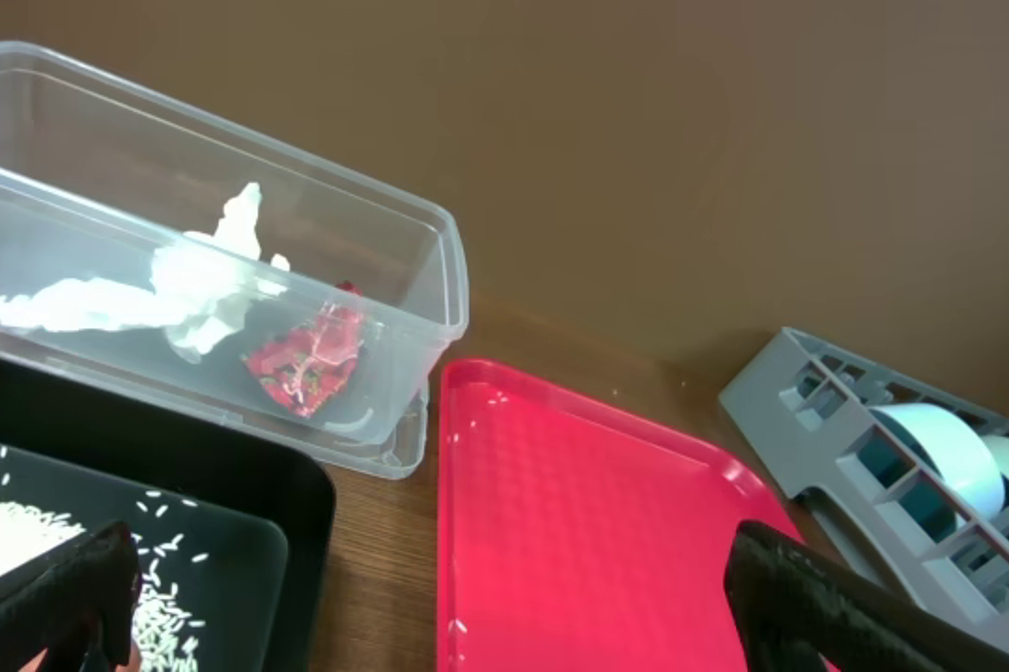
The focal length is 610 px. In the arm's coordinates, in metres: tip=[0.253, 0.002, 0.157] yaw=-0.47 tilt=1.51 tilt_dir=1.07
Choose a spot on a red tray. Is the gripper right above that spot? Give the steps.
Red tray: pixel (593, 503)
Where the gripper would land: below the image
Gap right in the image ≈ 0.189 m
Gap up in the image ≈ 0.236 m
Image right, in the arm's axes = (cos(yaw), sin(yaw)) = (cos(-0.47), sin(-0.47)) = (0.892, -0.453)
Image up, in the arm's axes = (-sin(yaw), cos(yaw)) = (0.453, 0.892)
Move = gap right × image right + gap up × image up = 0.189 × (0.892, -0.453) + 0.236 × (0.453, 0.892) = (0.275, 0.125) m
New position = tip + move = (0.253, 0.002) + (0.275, 0.125) = (0.528, 0.127) m
Distance to move = √(0.275² + 0.125²) = 0.302 m
Lined up (within 0.02 m)? 0.302 ≥ 0.02, so no
